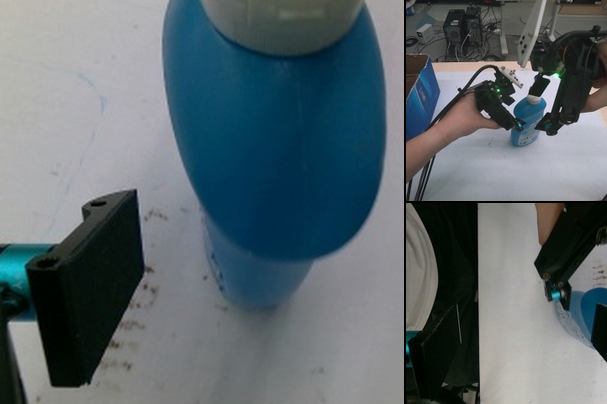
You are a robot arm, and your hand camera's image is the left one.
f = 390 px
Estimate the true distance between the point at (x=171, y=289) and the bottle at (x=276, y=159). (in centimetres) Number only.
=> 16.7
Give the depth of the bottle at (x=276, y=159) relative to the camera. (in centimetres) Number only.
=> 8.1
Say the depth of the point at (x=312, y=59). (in centimetres) Number only.
=> 7.7
